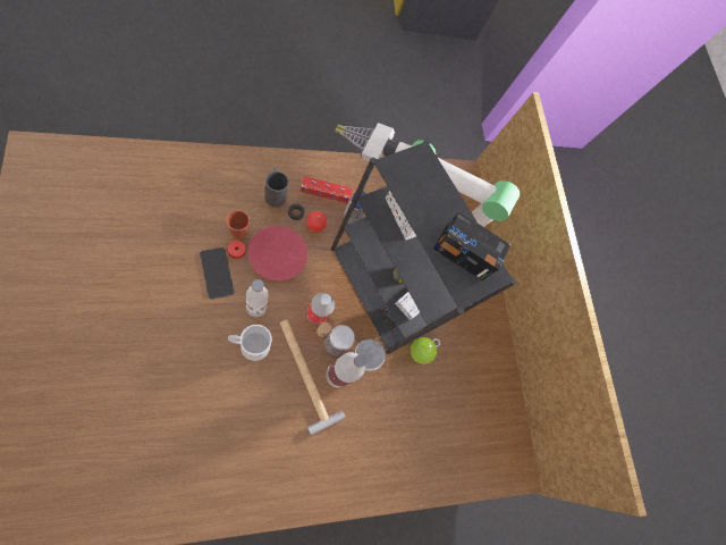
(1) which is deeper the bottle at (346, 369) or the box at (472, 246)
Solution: bottle
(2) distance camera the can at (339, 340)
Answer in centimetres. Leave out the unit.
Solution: 129
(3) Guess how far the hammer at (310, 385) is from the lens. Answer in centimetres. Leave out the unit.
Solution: 131
